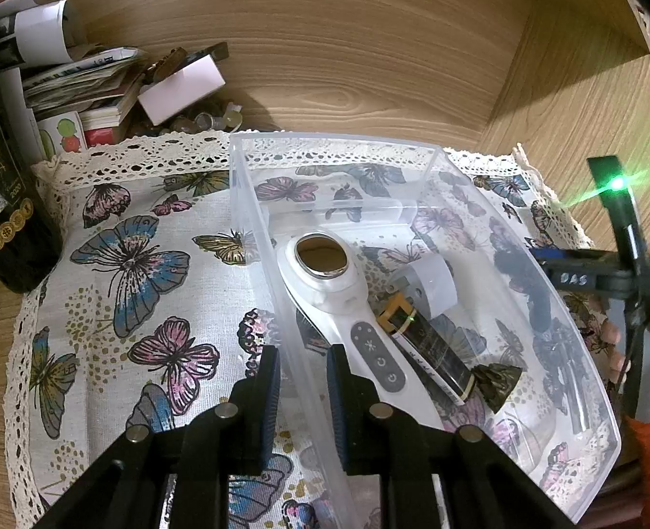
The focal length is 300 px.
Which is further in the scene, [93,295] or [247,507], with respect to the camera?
[93,295]

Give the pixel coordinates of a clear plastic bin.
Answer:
[257, 239]

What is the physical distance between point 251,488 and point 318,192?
0.640 feet

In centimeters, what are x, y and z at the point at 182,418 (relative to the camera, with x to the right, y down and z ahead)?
(-7.0, 7.5, 11.9)

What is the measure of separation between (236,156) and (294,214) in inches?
3.36

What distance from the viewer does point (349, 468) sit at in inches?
2.42

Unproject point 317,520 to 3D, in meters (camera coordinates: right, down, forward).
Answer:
(-0.001, 0.123, 0.103)

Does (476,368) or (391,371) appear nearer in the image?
(391,371)

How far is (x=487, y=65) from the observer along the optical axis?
0.327m

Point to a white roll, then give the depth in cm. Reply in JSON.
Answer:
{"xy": [435, 282], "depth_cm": 16.9}

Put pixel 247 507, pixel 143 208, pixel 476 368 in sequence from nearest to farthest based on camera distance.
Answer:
pixel 247 507 → pixel 476 368 → pixel 143 208

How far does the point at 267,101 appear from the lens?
30.2 centimetres

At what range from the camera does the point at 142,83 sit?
0.189m

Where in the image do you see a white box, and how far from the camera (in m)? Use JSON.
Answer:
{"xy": [180, 85], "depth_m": 0.192}

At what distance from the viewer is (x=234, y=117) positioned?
0.800 feet

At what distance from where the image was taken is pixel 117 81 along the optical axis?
0.149 meters

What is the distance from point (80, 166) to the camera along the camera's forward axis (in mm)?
165

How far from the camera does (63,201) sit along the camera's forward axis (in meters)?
0.171

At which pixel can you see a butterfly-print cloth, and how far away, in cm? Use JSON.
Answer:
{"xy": [127, 277], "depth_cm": 16.1}

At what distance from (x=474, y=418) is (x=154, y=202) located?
277mm

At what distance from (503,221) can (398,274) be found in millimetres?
80
